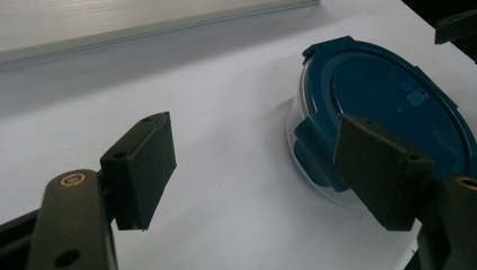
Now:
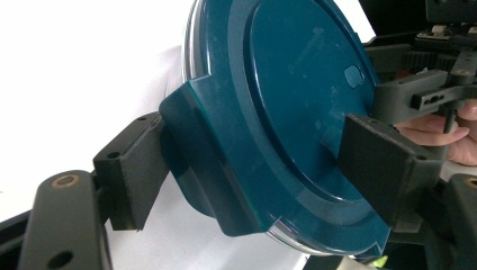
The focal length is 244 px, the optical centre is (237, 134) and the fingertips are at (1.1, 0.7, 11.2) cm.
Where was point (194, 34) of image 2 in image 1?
[304, 91]
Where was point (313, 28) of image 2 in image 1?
[376, 73]
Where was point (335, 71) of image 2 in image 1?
[398, 97]
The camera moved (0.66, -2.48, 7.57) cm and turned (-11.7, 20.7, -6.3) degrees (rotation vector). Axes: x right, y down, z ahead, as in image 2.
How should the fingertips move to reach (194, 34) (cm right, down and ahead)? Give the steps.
In image 1: (304, 91)
Lens distortion: small
With the camera's turn undone = (304, 91) rotated by (11.7, -20.7, 6.3) degrees = (222, 42)
Disparity in x = 222 - 194 = 28 px
Pixels from centre = 222 - 237 = -15 px
Depth = (focal length * move right - pixels from centre * move ahead) / disparity = (244 * 0.66 - (-15) * 7.57) / 28 = (161.04 - (-113.55)) / 28 = 274.59 / 28 = 9.8 cm
Right of the camera = (x - centre x) * depth / focal length = (194 - 237) * 9.8 / 244 = -1.7 cm
Down from the camera = (y - centre y) * depth / focal length = (34 - 134) * 9.8 / 244 = -4.0 cm
From the fingertips = (right, down, depth) - fingertips = (-1.7, -4.0, 9.8) - (1.1, 0.7, 11.2) = (-2.8, -4.7, -1.4) cm
Would the fingertips close on that exact spot? no
